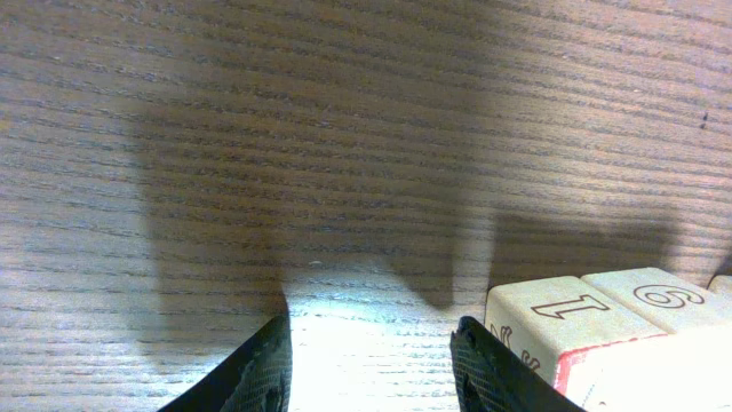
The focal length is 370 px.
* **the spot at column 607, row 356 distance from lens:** 3 inches
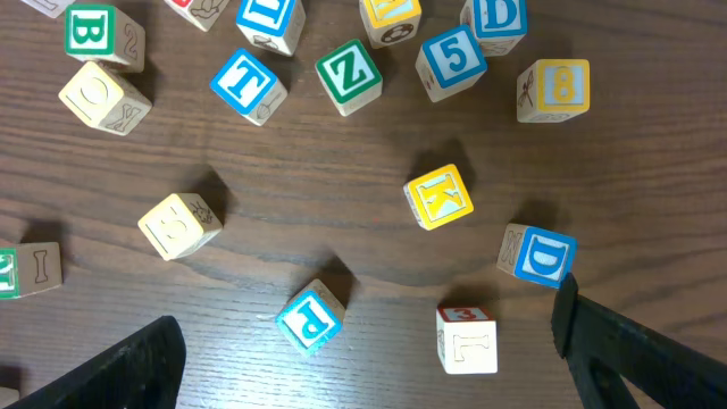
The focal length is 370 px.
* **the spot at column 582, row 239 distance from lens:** 9 inches
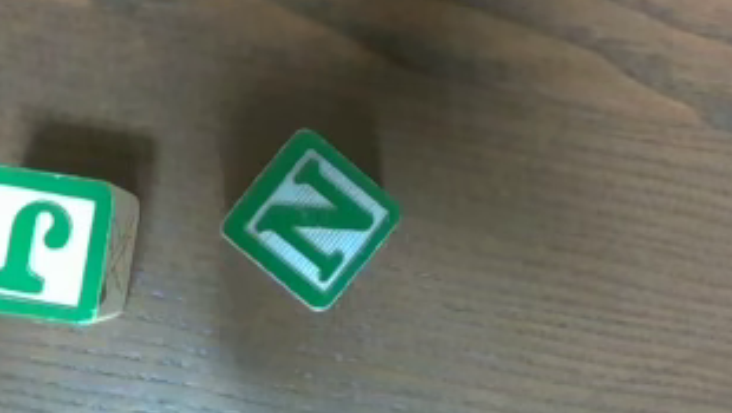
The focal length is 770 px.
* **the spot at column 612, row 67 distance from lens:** 8 inches
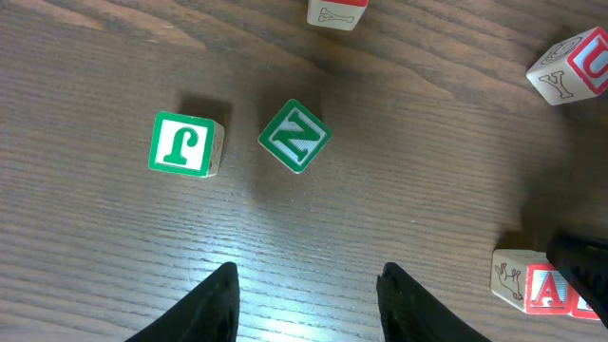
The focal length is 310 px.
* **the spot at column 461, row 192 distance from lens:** 8 inches
